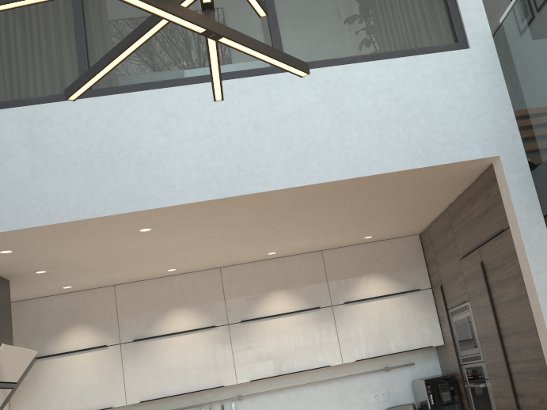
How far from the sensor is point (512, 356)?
14.2ft

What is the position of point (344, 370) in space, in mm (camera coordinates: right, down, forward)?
(610, 1404, 6015)

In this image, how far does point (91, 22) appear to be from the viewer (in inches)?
165

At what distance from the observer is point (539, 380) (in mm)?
3957

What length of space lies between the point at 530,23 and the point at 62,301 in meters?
4.12

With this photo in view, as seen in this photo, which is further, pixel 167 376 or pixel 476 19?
pixel 167 376

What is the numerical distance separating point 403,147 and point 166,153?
4.40 feet

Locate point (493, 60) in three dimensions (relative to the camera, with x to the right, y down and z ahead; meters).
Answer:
(1.34, -0.88, 4.16)

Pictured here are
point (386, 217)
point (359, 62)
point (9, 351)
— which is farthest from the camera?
point (386, 217)

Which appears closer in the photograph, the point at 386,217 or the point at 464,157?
the point at 464,157

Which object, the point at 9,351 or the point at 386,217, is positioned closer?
the point at 9,351

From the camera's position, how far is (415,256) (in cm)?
596

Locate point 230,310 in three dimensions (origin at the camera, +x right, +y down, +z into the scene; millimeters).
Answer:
(-344, 859, 5806)

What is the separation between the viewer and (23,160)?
392 cm

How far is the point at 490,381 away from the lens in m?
4.80

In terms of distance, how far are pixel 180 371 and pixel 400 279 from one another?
6.39 feet

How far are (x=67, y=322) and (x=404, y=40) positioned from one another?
3466 millimetres

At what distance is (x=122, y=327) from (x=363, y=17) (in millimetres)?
3140

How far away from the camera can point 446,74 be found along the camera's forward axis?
4.13m

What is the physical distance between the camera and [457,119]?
405 centimetres

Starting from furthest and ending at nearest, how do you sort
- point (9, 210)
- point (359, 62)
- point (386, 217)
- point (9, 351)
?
point (386, 217)
point (9, 351)
point (359, 62)
point (9, 210)

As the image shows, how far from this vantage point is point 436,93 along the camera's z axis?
13.4ft

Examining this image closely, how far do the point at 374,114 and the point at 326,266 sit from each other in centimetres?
215
